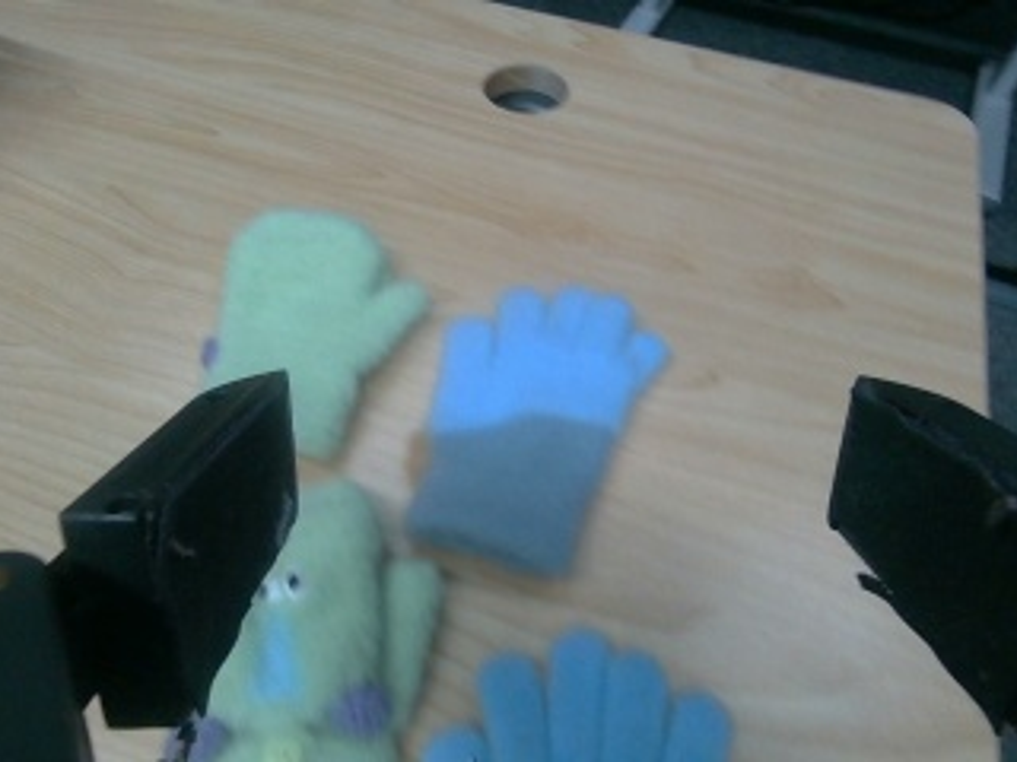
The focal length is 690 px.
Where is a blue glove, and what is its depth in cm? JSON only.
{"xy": [532, 423], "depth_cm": 25.5}
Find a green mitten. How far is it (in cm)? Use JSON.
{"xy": [306, 319], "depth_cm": 27.0}
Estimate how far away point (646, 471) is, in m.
0.260
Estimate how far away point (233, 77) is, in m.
0.395
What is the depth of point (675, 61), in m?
0.418
